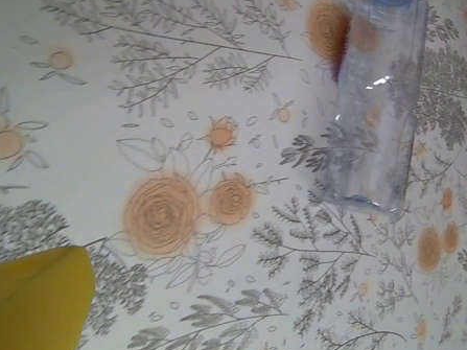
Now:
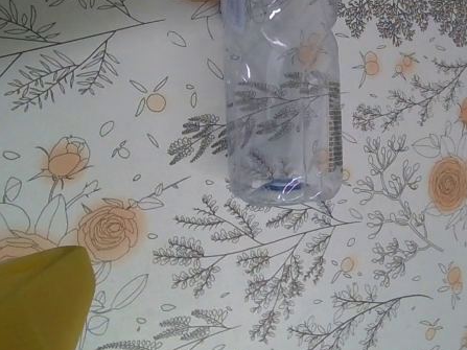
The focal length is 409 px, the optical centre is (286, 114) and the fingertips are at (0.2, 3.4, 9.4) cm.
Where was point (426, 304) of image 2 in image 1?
[402, 345]
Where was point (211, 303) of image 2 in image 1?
[277, 287]
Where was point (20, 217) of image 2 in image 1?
[183, 165]
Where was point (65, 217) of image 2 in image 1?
[209, 177]
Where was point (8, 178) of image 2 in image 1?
[186, 132]
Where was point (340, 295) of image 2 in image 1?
[353, 313]
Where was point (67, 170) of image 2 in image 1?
[221, 142]
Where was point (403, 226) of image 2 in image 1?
[399, 272]
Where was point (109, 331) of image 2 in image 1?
[209, 284]
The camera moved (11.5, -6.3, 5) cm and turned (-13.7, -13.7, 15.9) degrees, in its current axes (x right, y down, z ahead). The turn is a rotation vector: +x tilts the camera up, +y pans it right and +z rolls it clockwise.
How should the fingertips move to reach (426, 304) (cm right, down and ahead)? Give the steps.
In image 1: (402, 345)
Lens distortion: small
Corrected for the turn = (402, 345) rotated by (13.7, 13.7, -15.9) degrees = (549, 195)
Parallax in x = 549 - 426 = 123 px
Pixels from centre = 549 - 286 = 263 px
Depth = (focal length × move right - pixels from centre × move ahead) / parallax = (409 × 11.5 - 263 × 5) / 123 = (4703.5 - 1315) / 123 = 3388.5 / 123 = 27.5 cm
Right of the camera ≈ 9.5 cm
Down from the camera ≈ 12.9 cm
Offset = (right, down, depth) - fingertips = (9.5, 12.9, 27.5) - (0.2, 3.4, 9.4) = (9.3, 9.5, 18.1) cm
Is that point where the fingertips would close? no
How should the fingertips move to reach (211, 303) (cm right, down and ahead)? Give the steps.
In image 1: (277, 287)
Lens distortion: small
Corrected for the turn = (277, 287) rotated by (13.7, 13.7, -15.9) degrees = (406, 168)
Parallax in x = 406 - 211 = 195 px
Pixels from centre = 406 - 286 = 120 px
Depth = (focal length × move right - pixels from centre × move ahead) / parallax = (409 × 11.5 - 120 × 5) / 195 = (4703.5 - 600) / 195 = 4103.5 / 195 = 21.0 cm
Right of the camera = (x - centre x) × depth / focal length = (211 - 286) × 21.0 / 409 = -3.9 cm
Down from the camera = (y - centre y) × depth / focal length = (303 - 114) × 21.0 / 409 = 9.7 cm
Offset = (right, down, depth) - fingertips = (-3.9, 9.7, 21.0) - (0.2, 3.4, 9.4) = (-4.1, 6.3, 11.6) cm
Is that point where the fingertips would close? no
